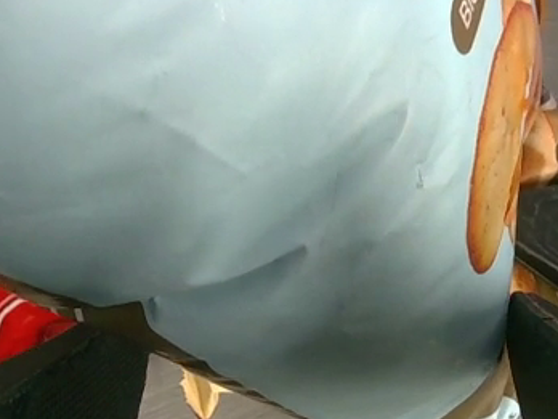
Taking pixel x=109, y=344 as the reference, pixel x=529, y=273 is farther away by 4.3 centimeters.
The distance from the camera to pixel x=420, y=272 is 10.3 centimeters.
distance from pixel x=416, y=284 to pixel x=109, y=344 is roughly 6.0 centimeters
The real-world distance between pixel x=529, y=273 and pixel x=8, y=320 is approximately 22.5 centimeters.
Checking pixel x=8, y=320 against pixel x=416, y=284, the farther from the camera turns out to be pixel x=8, y=320.
